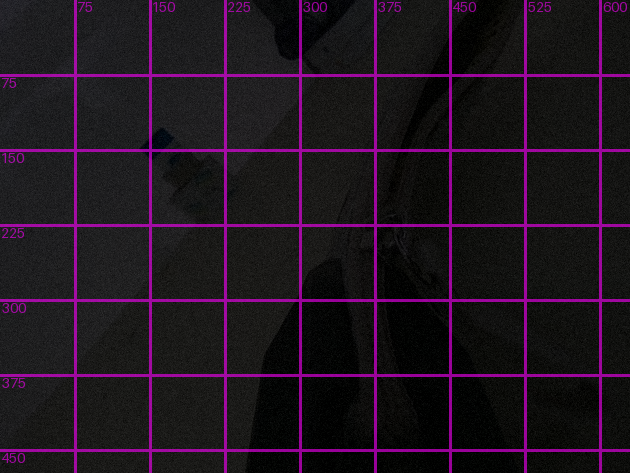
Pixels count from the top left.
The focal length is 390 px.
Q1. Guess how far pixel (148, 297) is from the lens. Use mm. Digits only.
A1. 551

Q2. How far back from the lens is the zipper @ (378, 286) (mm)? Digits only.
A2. 69

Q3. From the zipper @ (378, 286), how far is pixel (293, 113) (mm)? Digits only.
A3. 590

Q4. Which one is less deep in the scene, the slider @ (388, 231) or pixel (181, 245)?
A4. slider @ (388, 231)

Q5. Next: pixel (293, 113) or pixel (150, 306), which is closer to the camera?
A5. pixel (150, 306)

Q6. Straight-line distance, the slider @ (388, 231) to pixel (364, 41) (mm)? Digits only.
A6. 537

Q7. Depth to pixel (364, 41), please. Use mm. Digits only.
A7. 534

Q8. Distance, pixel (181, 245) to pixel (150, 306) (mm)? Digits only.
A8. 122

